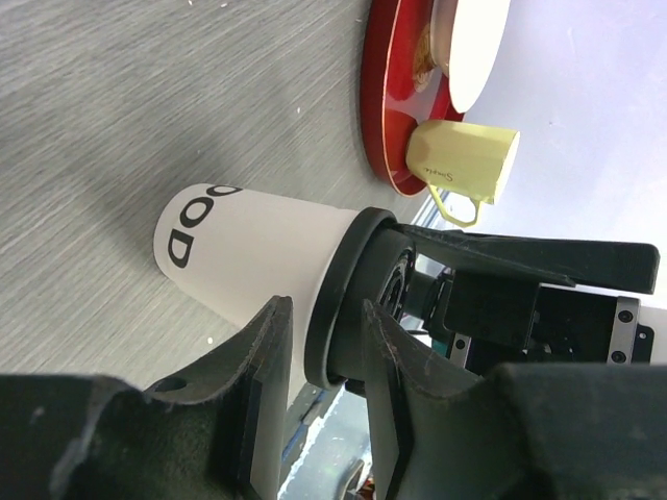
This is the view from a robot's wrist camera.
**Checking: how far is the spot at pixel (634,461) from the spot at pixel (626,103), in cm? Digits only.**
66.7

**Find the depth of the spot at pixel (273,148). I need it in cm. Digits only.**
27.8

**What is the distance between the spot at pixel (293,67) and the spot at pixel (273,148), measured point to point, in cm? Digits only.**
5.4

